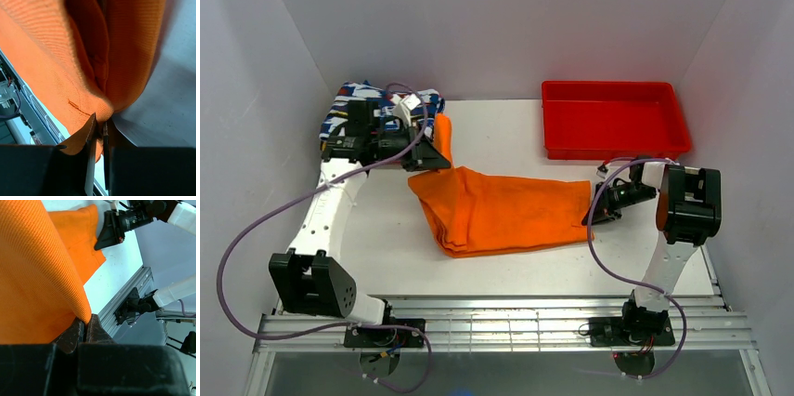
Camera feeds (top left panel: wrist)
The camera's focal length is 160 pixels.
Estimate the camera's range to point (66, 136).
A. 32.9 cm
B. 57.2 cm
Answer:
A
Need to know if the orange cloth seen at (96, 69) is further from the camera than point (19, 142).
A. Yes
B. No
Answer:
B
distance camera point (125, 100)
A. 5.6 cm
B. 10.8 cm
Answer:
B
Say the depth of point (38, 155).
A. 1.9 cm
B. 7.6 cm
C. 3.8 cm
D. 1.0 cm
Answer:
C
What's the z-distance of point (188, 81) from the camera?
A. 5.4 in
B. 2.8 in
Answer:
B
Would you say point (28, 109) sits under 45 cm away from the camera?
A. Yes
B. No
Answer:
B
